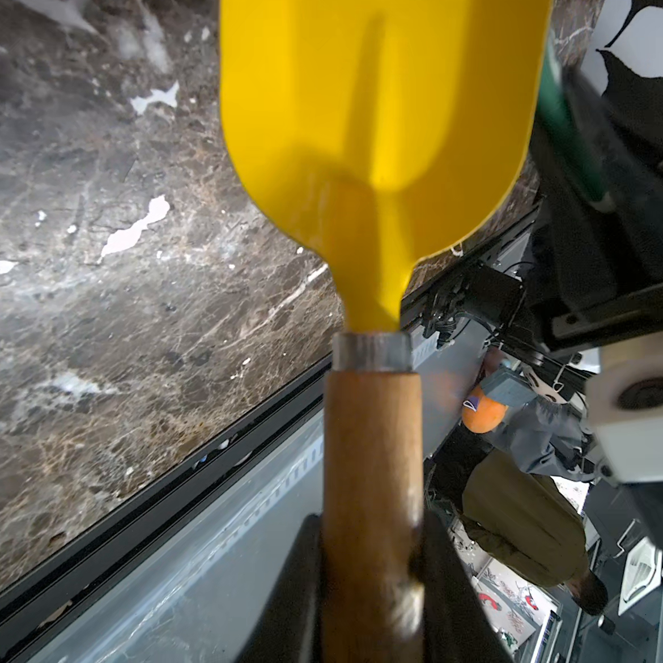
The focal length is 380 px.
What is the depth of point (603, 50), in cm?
57.4
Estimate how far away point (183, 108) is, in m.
0.145
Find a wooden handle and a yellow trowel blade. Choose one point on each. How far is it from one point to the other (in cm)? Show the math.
Wooden handle: pixel (370, 610), depth ≈ 7.0 cm
Yellow trowel blade: pixel (382, 83), depth ≈ 8.8 cm
Difference across the image ≈ 10.1 cm
Depth difference = 8.8 − 7.0 = 1.8 cm
Straight-line distance = √(difference across the image² + depth difference²) = √(10.1² + 1.8²) = 10.3 cm
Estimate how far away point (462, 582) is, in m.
0.072
